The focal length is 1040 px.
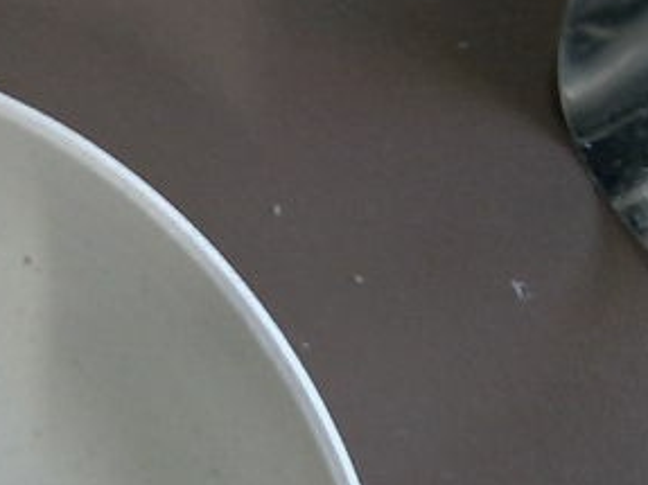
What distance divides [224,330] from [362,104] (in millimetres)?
47

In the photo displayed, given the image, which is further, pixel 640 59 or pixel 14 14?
pixel 14 14

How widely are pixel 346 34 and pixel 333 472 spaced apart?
7.6 cm

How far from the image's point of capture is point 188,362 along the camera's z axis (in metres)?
0.185

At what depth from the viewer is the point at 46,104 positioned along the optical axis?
0.623 feet

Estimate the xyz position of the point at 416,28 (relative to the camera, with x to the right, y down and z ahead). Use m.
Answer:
(0.017, -0.038, 0.185)

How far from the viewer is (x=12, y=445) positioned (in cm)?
19.2

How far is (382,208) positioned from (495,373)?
0.035m

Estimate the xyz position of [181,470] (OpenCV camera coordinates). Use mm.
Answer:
(-25, 40, 188)

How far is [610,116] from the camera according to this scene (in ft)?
0.578

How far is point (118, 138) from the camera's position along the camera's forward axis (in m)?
0.189

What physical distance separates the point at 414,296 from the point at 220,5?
6.3 cm

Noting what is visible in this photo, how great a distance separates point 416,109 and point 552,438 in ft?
0.205

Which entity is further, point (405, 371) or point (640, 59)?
point (405, 371)

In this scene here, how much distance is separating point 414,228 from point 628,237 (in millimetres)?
37

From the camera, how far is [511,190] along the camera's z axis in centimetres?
18.6

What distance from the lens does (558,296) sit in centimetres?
18.6

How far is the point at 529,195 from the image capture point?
0.185 metres

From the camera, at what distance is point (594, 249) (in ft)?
0.608

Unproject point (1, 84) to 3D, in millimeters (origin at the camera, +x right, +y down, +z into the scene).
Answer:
(-60, -29, 190)

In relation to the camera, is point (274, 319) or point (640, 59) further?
point (274, 319)
